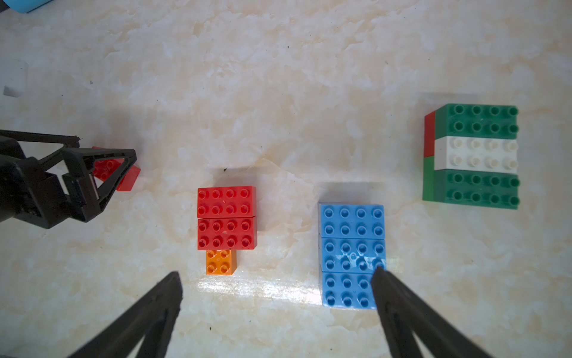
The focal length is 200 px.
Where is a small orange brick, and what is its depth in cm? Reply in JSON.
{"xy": [221, 263], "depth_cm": 23.7}
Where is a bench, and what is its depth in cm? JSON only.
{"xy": [309, 93], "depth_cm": 26.5}
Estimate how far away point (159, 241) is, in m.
0.27
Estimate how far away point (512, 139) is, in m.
0.20
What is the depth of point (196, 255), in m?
0.26
